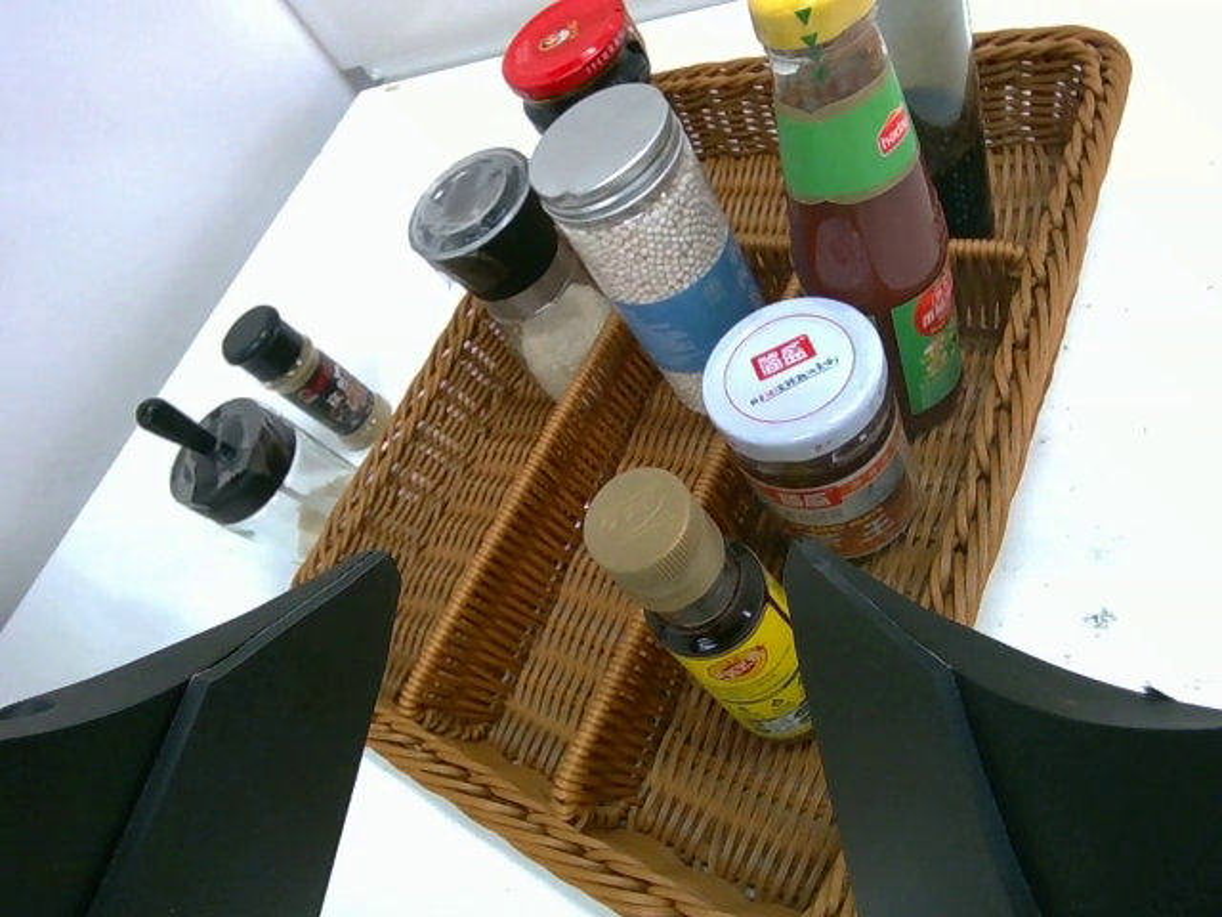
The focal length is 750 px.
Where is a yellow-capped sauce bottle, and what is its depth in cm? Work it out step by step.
Location: (715, 606)
Edges: (669, 649), (758, 560)
Apparent span = √((758 − 669)² + (649 − 560)²) = 126 px
Physical span ≈ 3.5 cm
Depth = focal length × physical span / apparent span = 750 × 3.5 / 126 = 20.8 cm
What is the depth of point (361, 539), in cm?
38.4
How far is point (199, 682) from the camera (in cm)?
8.2
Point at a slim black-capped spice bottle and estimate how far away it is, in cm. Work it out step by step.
Location: (264, 344)
Edges: (291, 401), (324, 354)
Apparent span = √((324 − 291)² + (401 − 354)²) = 57 px
Physical span ≈ 3.5 cm
Depth = focal length × physical span / apparent span = 750 × 3.5 / 57 = 46.1 cm
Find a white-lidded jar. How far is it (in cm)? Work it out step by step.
Location: (799, 400)
Edges: (735, 451), (896, 409)
Apparent span = √((896 − 735)² + (451 − 409)²) = 166 px
Physical span ≈ 5.4 cm
Depth = focal length × physical span / apparent span = 750 × 5.4 / 166 = 24.4 cm
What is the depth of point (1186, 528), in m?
0.27
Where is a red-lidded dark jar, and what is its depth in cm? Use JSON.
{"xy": [579, 48], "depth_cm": 34.0}
